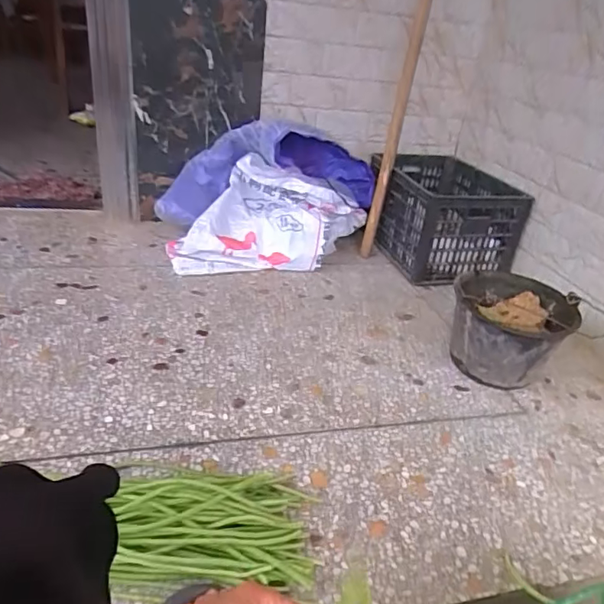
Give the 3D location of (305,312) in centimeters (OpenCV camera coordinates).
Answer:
(0.9, 2.7, 131.7)

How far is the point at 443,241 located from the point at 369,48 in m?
0.685

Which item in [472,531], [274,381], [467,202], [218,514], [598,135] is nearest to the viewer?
[218,514]

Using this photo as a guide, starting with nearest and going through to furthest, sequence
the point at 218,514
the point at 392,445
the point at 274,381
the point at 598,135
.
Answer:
1. the point at 218,514
2. the point at 392,445
3. the point at 274,381
4. the point at 598,135

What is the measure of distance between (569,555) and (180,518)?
59.7cm

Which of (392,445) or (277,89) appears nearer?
(392,445)

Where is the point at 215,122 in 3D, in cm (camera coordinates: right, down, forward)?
(-25.4, -53.0, 149.5)

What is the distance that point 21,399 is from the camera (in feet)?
3.042

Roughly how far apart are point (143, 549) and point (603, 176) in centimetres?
128.7

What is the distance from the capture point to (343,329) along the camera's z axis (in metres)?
1.268

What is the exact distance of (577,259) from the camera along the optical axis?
1.322 m

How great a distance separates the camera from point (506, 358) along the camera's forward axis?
1.053 meters

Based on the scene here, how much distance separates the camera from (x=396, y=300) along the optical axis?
1412 millimetres

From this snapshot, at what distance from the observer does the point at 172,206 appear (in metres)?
1.477

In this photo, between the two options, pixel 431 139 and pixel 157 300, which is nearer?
pixel 157 300

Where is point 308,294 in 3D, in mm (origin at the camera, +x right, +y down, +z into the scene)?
(18, -20, 1386)

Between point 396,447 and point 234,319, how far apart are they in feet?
1.680

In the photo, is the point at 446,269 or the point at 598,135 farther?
the point at 446,269

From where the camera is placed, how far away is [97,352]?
42.29 inches

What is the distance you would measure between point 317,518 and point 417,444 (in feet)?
0.856

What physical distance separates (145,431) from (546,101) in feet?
4.498

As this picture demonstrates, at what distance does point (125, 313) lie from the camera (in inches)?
47.75

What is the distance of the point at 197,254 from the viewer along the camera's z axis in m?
1.432
